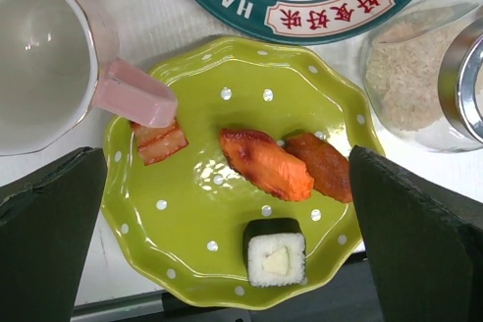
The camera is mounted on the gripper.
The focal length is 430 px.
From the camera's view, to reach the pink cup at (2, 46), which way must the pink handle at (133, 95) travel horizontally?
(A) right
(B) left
B
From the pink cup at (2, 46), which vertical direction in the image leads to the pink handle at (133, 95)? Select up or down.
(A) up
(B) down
B
